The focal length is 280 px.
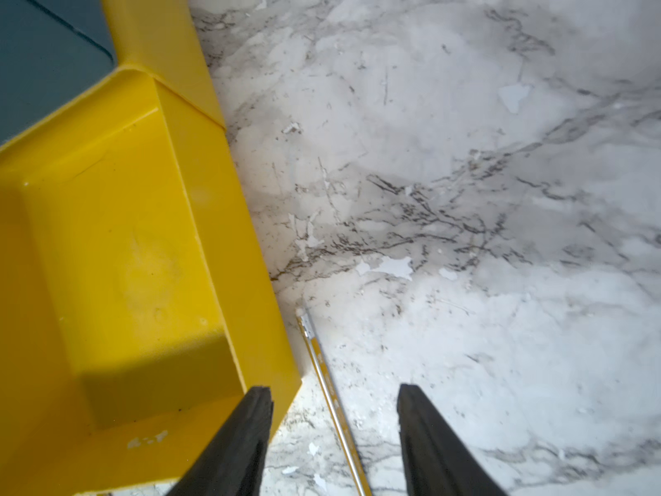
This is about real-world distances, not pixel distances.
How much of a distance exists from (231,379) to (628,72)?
0.28 meters

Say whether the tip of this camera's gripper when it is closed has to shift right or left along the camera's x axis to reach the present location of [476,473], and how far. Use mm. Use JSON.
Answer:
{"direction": "right", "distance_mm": 33}

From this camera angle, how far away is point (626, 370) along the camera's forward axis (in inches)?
5.66

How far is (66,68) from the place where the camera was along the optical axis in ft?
0.33

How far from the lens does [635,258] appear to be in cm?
14.2

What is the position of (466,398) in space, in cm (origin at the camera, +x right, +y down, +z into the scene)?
(7.7, 8.0, 16.0)

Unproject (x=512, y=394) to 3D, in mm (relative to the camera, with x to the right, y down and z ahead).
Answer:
(100, 75, 155)

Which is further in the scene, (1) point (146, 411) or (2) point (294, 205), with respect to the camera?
(1) point (146, 411)

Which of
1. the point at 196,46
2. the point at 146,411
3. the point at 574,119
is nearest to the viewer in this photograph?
the point at 574,119

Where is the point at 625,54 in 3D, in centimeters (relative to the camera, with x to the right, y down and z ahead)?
(14.8, -9.0, 14.1)

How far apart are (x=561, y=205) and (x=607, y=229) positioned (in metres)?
0.02

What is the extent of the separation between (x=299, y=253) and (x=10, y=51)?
0.14 meters

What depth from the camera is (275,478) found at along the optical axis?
18.5 cm

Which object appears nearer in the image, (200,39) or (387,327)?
(387,327)

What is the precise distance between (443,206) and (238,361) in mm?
131

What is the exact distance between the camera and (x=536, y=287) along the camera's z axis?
0.496 ft

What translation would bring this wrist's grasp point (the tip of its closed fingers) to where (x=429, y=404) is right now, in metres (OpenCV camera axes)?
(0.030, -0.007, -0.012)

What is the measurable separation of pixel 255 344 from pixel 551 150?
180 mm

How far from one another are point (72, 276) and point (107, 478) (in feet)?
0.47

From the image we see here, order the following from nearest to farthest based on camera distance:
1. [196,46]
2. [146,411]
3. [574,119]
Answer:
[574,119], [196,46], [146,411]

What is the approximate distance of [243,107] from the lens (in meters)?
0.18

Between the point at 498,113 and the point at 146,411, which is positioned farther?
the point at 146,411

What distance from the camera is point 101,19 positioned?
103mm

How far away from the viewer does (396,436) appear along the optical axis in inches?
6.62

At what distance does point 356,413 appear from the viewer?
0.567ft

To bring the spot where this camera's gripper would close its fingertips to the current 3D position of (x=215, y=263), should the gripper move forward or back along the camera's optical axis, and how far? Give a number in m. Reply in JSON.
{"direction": "forward", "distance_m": 0.032}

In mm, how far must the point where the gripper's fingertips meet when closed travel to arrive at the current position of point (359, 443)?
101
